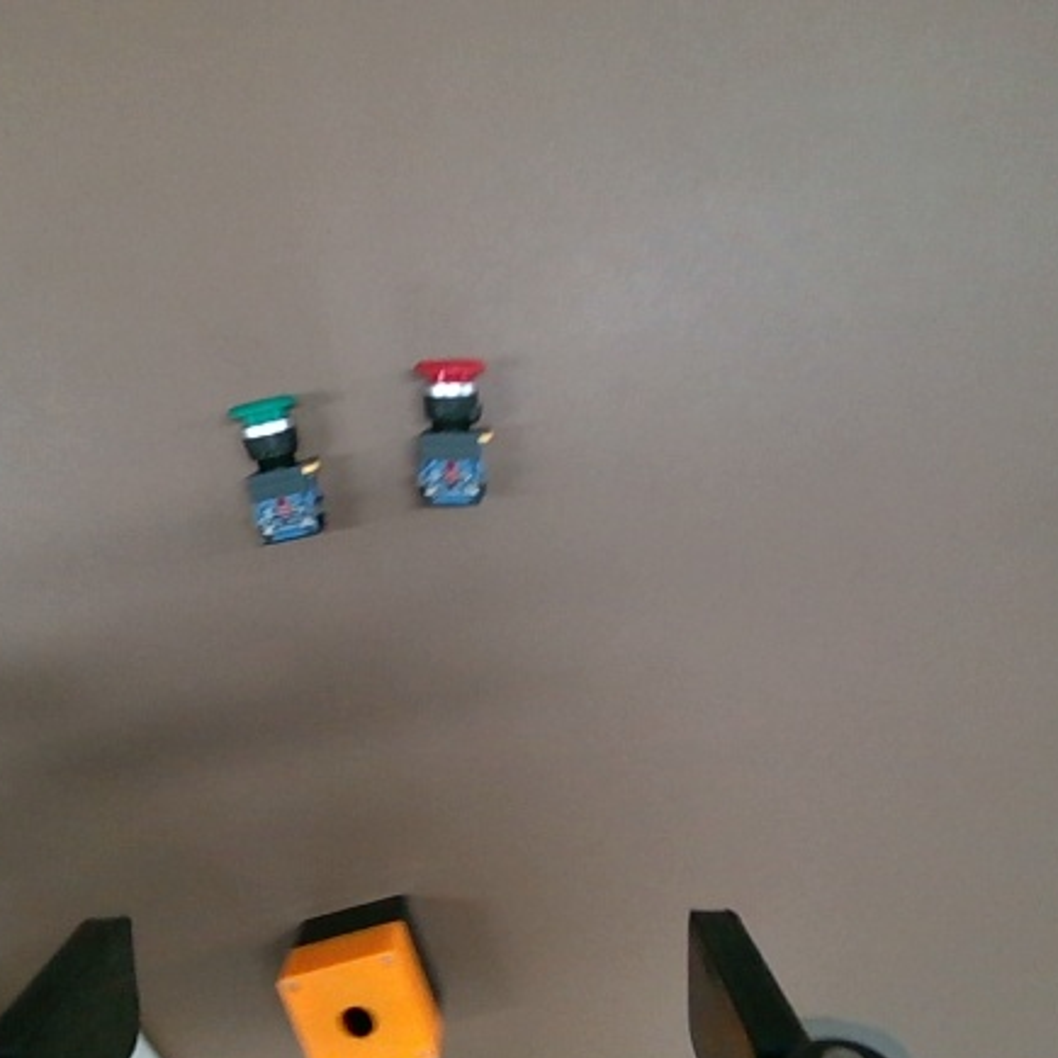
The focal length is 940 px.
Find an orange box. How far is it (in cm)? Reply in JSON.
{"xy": [358, 995], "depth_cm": 54.7}
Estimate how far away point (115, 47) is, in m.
0.50
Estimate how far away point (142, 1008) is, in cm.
62.7
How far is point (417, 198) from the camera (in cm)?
51.0
